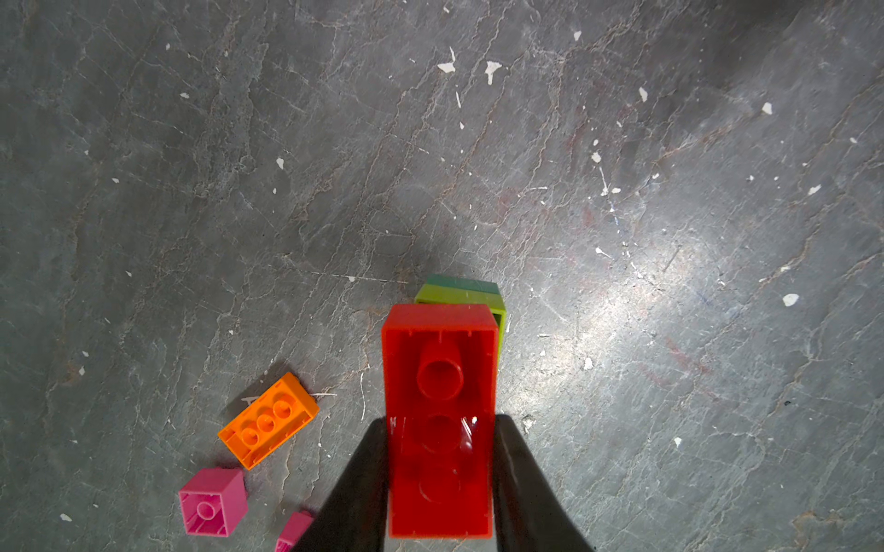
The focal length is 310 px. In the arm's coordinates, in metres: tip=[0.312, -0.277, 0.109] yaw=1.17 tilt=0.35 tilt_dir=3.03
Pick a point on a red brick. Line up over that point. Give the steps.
Red brick: at (440, 364)
Spot straight below the gripper: (441, 439)
Error right in the image ~ 0.000 m
Error up in the image ~ 0.027 m
Image right, in the arm's axes = (cos(yaw), sin(yaw)) = (cos(1.17), sin(1.17)) = (0.390, 0.921)
Image up, in the arm's axes = (-sin(yaw), cos(yaw)) = (-0.921, 0.390)
Move = error right * image right + error up * image up = 0.000 * (0.390, 0.921) + 0.027 * (-0.921, 0.390) = (-0.025, 0.011) m
New position = tip + move = (0.312, -0.277) + (-0.025, 0.011) = (0.287, -0.266) m
Length of the move = sqrt((-0.025)**2 + 0.011**2) = 0.027 m
Lined up to begin with (within 0.02 m)? 0.027 >= 0.02, so no
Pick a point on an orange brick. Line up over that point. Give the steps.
Orange brick: at (268, 419)
Spot straight below the gripper: (441, 439)
Error right in the image ~ -0.127 m
Error up in the image ~ -0.061 m, ignoring height (the point only appears above the landing spot because of the viewpoint)
Image right, in the arm's axes = (cos(yaw), sin(yaw)) = (cos(1.17), sin(1.17)) = (0.390, 0.921)
Image up, in the arm's axes = (-sin(yaw), cos(yaw)) = (-0.921, 0.390)
Move = error right * image right + error up * image up = -0.127 * (0.390, 0.921) + (-0.061) * (-0.921, 0.390) = (0.007, -0.141) m
New position = tip + move = (0.312, -0.277) + (0.007, -0.141) = (0.319, -0.418) m
Length of the move = sqrt(0.007**2 + (-0.141)**2) = 0.141 m
Lined up to begin with (within 0.02 m)? 0.141 >= 0.02, so no
